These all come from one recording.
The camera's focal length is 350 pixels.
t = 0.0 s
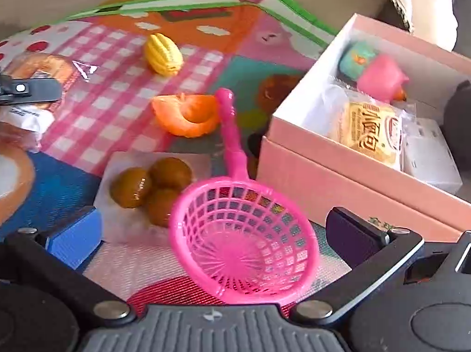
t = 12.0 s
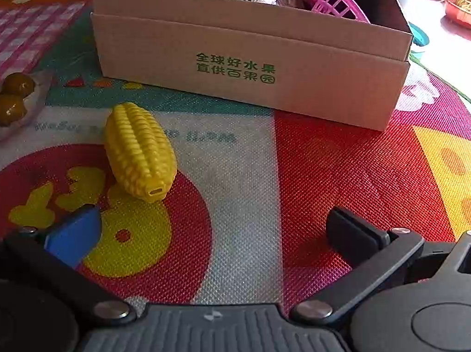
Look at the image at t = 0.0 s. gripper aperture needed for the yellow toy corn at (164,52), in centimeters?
Roughly 3.4 cm.
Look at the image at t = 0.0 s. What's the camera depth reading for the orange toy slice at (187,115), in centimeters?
Roughly 26.5 cm.
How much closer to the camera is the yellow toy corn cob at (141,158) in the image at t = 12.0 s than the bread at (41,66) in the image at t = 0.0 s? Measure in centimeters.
11.5 cm.
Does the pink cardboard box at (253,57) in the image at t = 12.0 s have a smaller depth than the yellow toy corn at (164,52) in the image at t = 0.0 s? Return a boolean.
True
